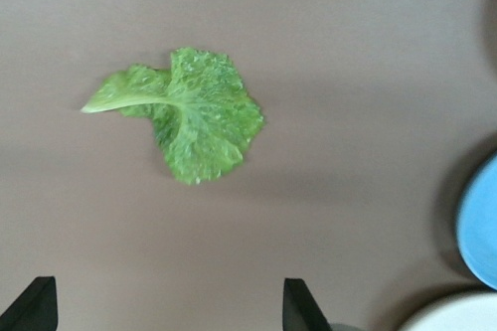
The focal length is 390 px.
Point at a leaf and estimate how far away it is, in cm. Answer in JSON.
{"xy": [201, 109], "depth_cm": 37.7}
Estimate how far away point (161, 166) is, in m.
0.41
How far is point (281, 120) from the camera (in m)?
0.40
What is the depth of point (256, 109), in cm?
38.7
